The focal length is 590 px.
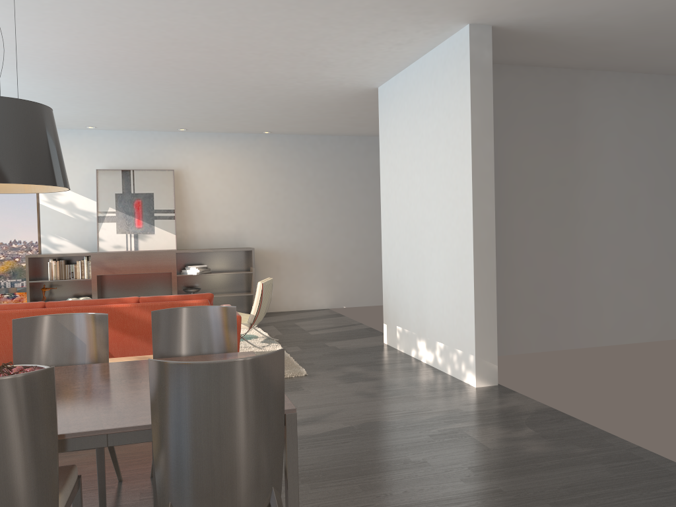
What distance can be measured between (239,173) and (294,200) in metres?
1.07

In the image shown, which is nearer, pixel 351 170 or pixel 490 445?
pixel 490 445

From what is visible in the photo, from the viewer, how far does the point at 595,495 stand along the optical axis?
3.01 meters

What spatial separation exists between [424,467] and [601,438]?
1.28 m

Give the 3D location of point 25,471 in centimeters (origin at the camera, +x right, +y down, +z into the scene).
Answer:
(-99, 71, 186)

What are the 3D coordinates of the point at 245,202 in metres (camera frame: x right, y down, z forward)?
(-1.62, -0.80, 10.22)

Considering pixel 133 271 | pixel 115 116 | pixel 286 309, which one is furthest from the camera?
pixel 286 309

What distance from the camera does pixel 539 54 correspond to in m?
5.97

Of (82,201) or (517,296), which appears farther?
(82,201)

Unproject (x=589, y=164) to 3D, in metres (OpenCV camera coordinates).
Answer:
(2.85, -0.95, 6.63)

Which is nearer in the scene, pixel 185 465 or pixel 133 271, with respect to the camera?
pixel 185 465

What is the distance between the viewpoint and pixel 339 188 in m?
10.7

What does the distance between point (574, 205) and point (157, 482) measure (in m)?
5.76

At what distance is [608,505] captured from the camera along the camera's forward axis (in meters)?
2.90

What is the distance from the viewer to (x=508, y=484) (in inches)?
124

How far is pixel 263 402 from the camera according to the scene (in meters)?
2.04

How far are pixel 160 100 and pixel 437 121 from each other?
3.85 m

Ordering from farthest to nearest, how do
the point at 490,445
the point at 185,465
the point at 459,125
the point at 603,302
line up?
the point at 603,302, the point at 459,125, the point at 490,445, the point at 185,465

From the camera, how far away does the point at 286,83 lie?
687 centimetres

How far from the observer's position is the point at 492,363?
16.9 ft

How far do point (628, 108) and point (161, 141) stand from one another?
23.0ft

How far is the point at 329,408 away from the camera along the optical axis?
4.59 meters

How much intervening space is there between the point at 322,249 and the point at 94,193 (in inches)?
155
